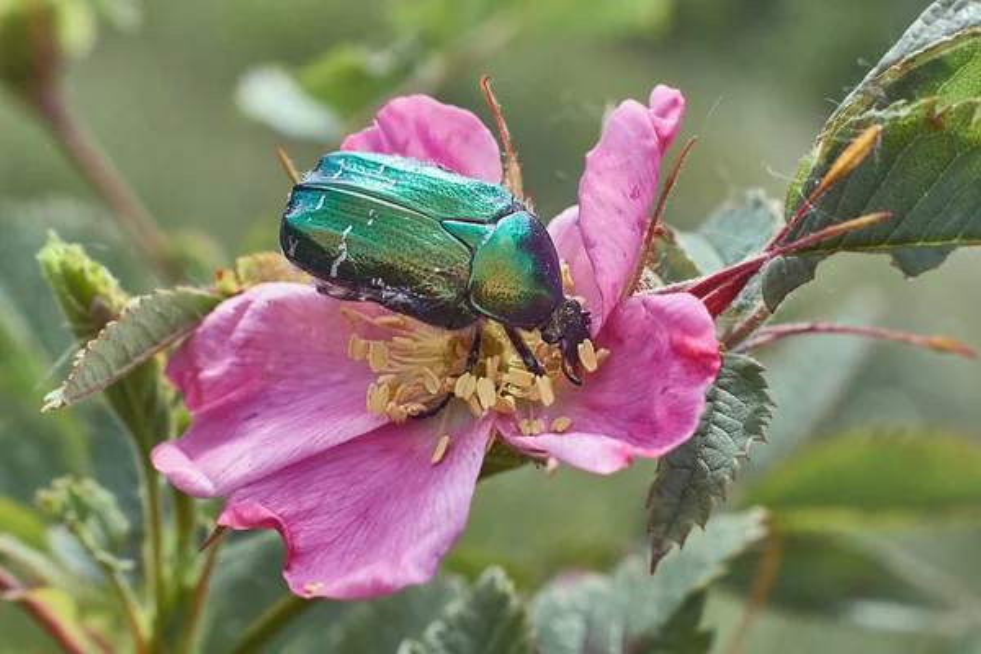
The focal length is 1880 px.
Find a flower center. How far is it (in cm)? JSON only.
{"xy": [447, 375], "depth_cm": 10.7}
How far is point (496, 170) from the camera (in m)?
0.108
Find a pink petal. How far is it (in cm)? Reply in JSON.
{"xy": [368, 506], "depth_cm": 9.8}
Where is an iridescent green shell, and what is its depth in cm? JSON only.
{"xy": [421, 241], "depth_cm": 10.1}
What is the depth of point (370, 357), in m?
0.105
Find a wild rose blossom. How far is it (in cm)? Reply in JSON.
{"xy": [383, 367], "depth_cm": 10.5}
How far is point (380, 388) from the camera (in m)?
0.104
